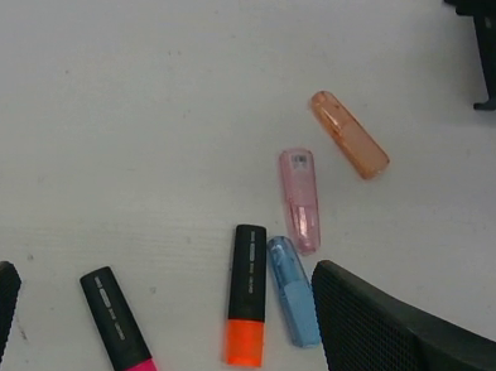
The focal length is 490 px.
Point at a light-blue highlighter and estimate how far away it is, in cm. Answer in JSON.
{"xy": [292, 289], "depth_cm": 36.9}
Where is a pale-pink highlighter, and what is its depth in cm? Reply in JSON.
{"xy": [299, 198], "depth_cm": 38.7}
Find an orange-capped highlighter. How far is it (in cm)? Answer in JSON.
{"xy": [245, 294], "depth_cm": 36.0}
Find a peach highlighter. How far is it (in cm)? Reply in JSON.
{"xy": [348, 134], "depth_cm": 40.8}
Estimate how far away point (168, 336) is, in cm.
35.9
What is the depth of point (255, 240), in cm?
37.3
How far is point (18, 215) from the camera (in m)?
0.366
